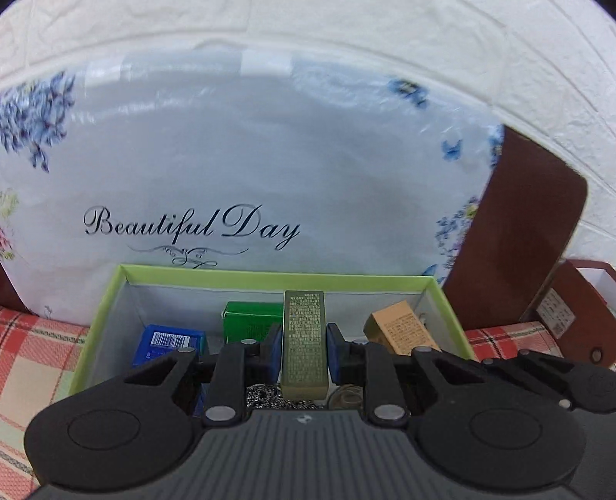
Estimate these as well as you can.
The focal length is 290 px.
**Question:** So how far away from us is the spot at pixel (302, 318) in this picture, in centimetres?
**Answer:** The spot at pixel (302, 318) sits about 14.2 centimetres away.

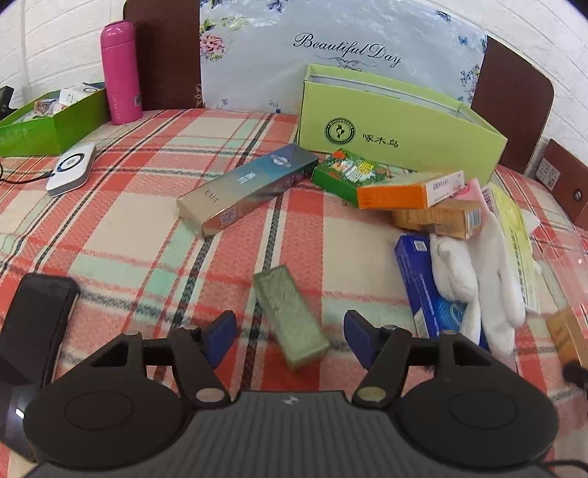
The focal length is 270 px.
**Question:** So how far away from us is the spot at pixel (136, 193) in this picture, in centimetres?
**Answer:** The spot at pixel (136, 193) sits about 24.0 centimetres away.

